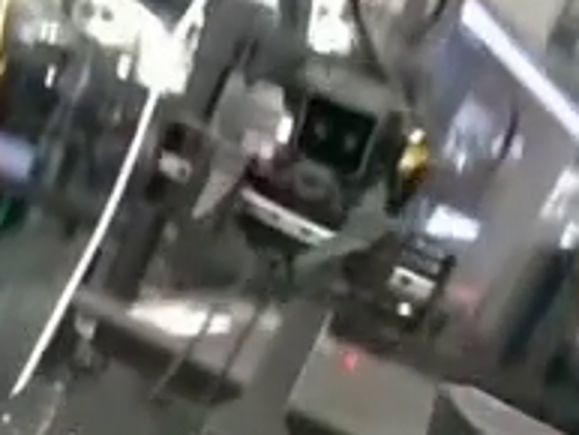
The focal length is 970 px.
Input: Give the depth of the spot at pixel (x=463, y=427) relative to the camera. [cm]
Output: Approx. 10.2 cm
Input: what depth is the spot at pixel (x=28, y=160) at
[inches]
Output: Approx. 132.9 in
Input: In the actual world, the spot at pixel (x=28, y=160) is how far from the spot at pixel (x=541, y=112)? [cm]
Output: Approx. 236.7 cm
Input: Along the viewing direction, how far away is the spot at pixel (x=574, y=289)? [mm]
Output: Approx. 3529 mm
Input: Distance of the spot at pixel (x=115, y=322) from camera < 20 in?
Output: No
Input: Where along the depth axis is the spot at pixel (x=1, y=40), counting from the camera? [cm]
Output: Approx. 337.0 cm
